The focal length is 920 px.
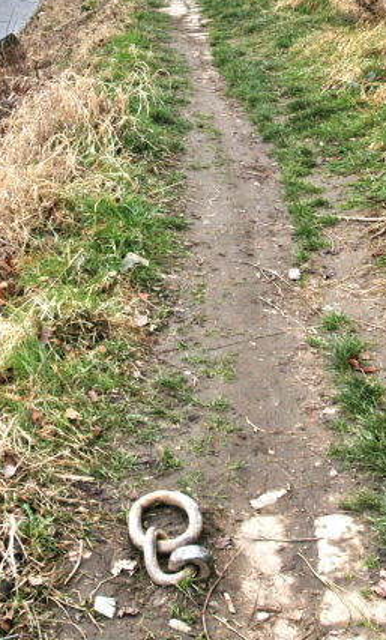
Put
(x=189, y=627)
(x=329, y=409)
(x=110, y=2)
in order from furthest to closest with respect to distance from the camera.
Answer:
(x=110, y=2)
(x=329, y=409)
(x=189, y=627)

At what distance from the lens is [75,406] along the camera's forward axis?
11.5 ft

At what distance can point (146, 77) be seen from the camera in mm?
7007

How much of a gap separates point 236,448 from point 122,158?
272cm

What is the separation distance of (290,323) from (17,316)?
118 cm

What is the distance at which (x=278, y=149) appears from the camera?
237 inches

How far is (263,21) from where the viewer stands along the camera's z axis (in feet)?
30.5

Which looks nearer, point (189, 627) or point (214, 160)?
point (189, 627)

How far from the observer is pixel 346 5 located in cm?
883

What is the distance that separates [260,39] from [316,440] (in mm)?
6301

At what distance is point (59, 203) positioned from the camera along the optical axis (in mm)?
5011

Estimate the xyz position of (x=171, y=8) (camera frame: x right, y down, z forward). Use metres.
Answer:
(-0.26, -3.85, 10.98)

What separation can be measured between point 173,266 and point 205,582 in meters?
2.02

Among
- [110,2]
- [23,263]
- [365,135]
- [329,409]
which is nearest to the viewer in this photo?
[329,409]

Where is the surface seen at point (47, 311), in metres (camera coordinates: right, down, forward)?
(-0.62, -0.04, 3.88)

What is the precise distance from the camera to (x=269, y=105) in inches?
269

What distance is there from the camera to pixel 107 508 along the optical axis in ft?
10.1

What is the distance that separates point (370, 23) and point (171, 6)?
12.5 feet

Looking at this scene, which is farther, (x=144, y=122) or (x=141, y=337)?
(x=144, y=122)

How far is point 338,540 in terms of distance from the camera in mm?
2888

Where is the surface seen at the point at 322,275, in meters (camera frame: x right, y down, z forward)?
(0.62, -0.22, 4.41)

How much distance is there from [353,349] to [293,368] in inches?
10.0

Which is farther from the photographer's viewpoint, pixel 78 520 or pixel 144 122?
pixel 144 122
